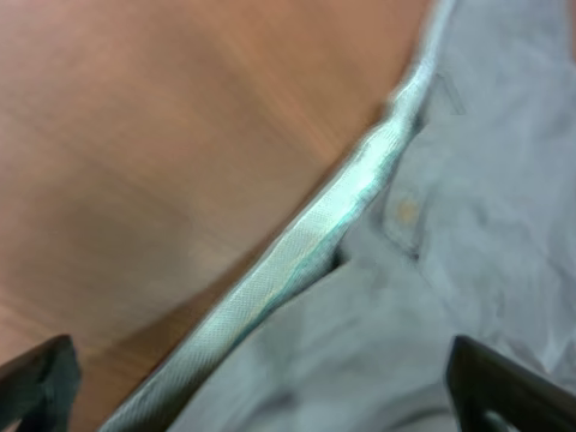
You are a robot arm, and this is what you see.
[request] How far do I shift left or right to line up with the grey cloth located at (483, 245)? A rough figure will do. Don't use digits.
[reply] Right seven inches.
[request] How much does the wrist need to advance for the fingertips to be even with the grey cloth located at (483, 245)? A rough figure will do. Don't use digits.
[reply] Eight inches.
